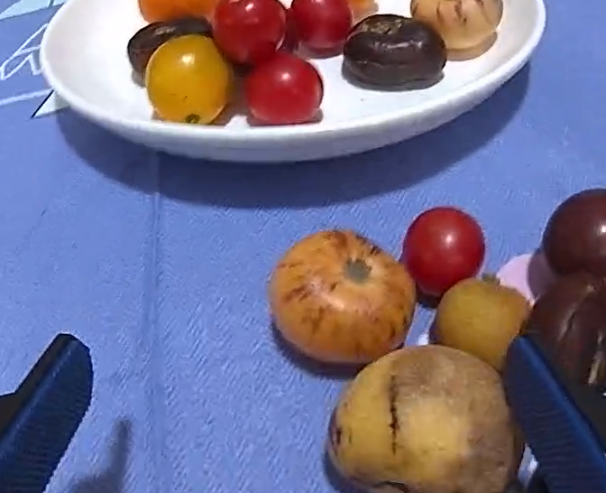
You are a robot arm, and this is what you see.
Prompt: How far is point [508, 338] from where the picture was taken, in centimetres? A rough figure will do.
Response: 14

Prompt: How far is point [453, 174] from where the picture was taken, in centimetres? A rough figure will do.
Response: 21

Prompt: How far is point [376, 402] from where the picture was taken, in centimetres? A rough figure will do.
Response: 11

